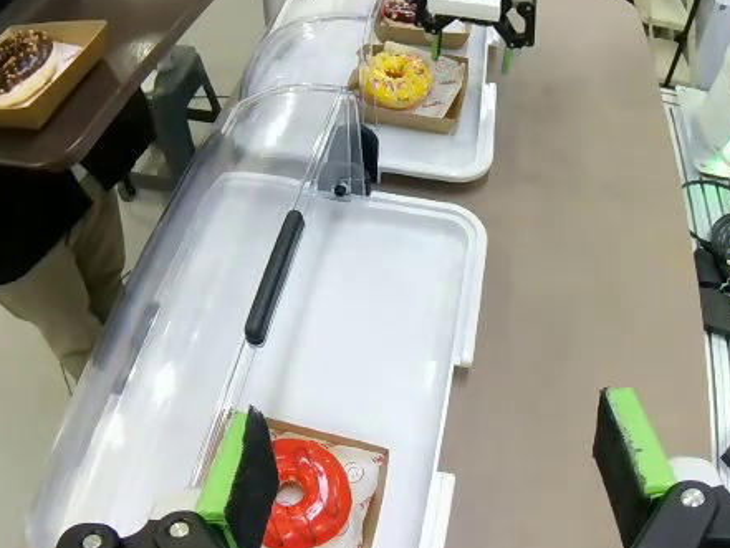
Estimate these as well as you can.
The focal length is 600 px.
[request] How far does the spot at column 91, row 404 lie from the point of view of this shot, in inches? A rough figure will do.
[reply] The estimated depth of the spot at column 91, row 404 from the camera is 14 inches.
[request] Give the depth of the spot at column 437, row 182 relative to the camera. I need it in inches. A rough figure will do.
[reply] Along the camera's viewing axis, the spot at column 437, row 182 is 26 inches out.
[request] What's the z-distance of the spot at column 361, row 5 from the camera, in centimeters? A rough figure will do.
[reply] The spot at column 361, row 5 appears at a camera distance of 59 centimeters.
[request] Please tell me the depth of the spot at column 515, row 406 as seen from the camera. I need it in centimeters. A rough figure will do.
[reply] The z-distance from the camera to the spot at column 515, row 406 is 52 centimeters.
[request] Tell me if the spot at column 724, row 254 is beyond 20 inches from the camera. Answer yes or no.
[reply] Yes
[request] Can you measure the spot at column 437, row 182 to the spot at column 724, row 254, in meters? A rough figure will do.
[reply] The estimated distance from the spot at column 724, row 254 to the spot at column 437, row 182 is 0.45 meters.
